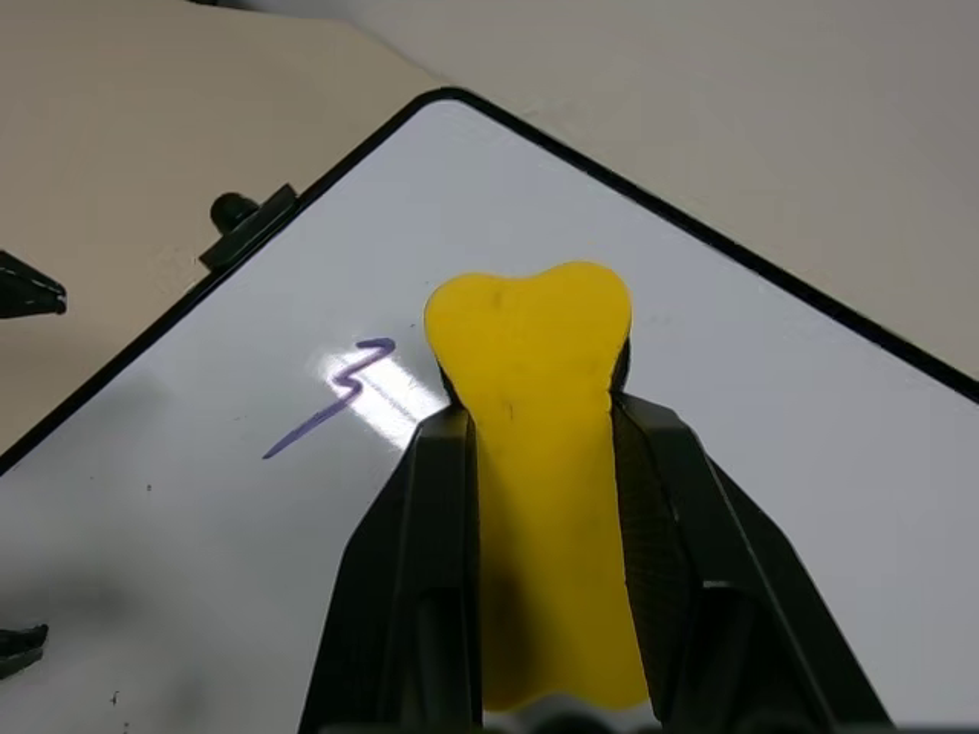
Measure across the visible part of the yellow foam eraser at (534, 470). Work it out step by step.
True span ~ 6.7 cm
Edges: (526, 279), (544, 694)
Apparent span = sqrt((544 - 526)**2 + (694 - 279)**2) = 415 px
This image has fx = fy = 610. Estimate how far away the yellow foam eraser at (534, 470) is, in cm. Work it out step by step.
Depth = focal length * true span / apparent span = 610 * 6.7 / 415 = 9.8 cm
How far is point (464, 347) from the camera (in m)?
0.103
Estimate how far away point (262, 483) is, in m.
0.141
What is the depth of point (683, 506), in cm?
6.8
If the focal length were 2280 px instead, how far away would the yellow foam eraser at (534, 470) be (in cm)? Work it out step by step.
Depth = focal length * true span / apparent span = 2280 * 6.7 / 415 = 36.8 cm
